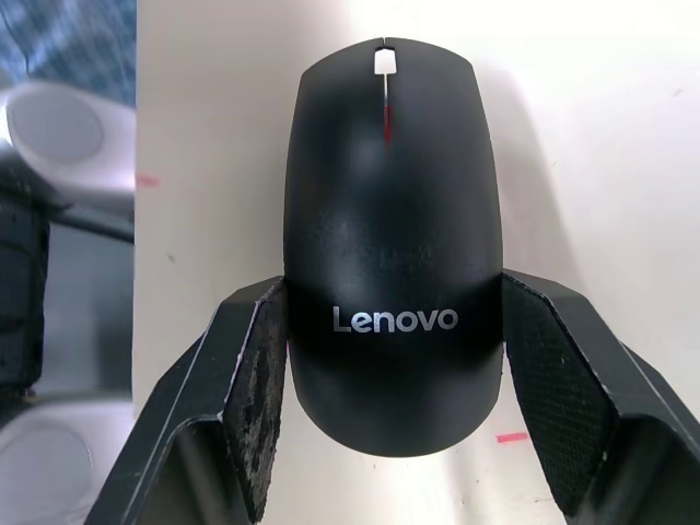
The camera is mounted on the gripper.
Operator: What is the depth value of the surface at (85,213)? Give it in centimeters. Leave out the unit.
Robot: 35.2
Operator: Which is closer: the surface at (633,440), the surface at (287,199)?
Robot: surface at (633,440)
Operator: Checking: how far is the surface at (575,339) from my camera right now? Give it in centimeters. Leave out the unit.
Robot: 6.3
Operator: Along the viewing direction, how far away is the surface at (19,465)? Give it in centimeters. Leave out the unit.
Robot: 26.1
